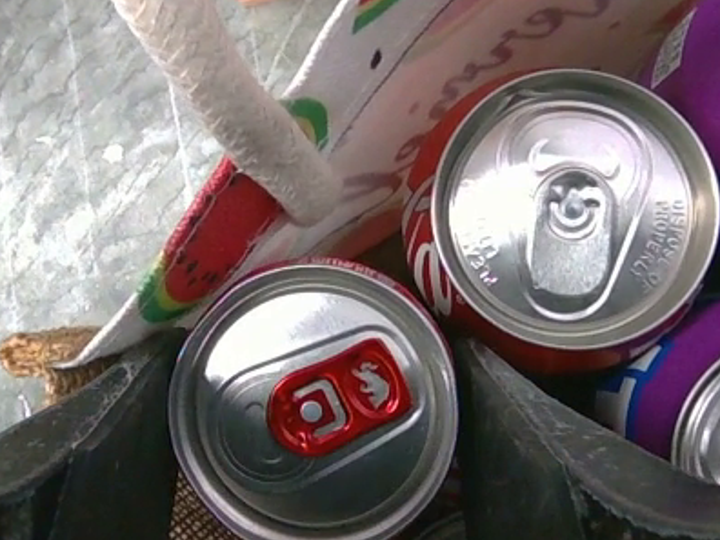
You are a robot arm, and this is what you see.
* **camera range to the spot at pixel (180, 30):** 8.9 cm
* **depth of the spot at pixel (680, 439):** 13.8 cm
* **Distance (the spot at pixel (24, 88), the spot at pixel (50, 44)):** 2.0 cm
* **depth of the spot at pixel (24, 88):** 27.5 cm
* **the spot at pixel (379, 419) or the spot at pixel (50, 44) farther away:** the spot at pixel (50, 44)
